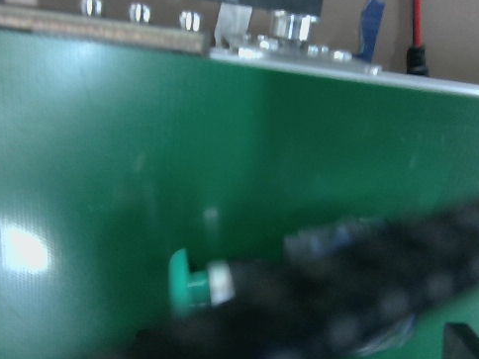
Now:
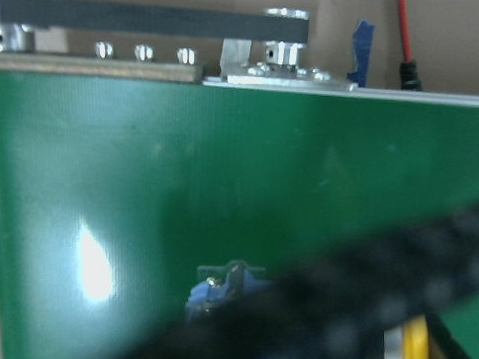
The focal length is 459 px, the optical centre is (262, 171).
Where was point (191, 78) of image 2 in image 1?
[198, 48]
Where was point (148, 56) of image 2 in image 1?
[145, 19]
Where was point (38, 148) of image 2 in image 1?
[6, 120]
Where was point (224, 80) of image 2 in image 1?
[234, 53]
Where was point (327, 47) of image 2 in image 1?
[332, 25]
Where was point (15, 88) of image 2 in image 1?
out of view
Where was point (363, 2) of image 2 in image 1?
out of view
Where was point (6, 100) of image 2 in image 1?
out of view
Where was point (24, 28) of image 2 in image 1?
out of view
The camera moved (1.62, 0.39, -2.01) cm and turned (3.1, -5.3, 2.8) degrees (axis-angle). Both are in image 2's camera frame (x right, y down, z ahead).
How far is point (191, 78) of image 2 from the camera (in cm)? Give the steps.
Same point in image 1: (198, 48)
Lens distortion: small
Without the rotation = (198, 48) rotated by (-3.1, 5.3, -2.8) degrees = (236, 77)
Disparity in x = 236 - 191 = 45 px
Pixels from centre = 236 - 262 = -26 px
Depth = (focal length · move right - pixels from centre · move ahead) / disparity = (459 · 1.62 - (-26) · (-2.01)) / 45 = (743.58 - 52.26) / 45 = 691.32 / 45 = 15.4 cm
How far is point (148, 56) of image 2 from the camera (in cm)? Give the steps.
Same point in image 1: (145, 19)
Lens distortion: small
Without the rotation = (145, 19) rotated by (-3.1, 5.3, -2.8) degrees = (184, 53)
Disparity in x = 184 - 148 = 36 px
Pixels from centre = 184 - 262 = -78 px
Depth = (focal length · move right - pixels from centre · move ahead) / disparity = (459 · 1.62 - (-78) · (-2.01)) / 36 = (743.58 - 156.78) / 36 = 586.8 / 36 = 16.3 cm
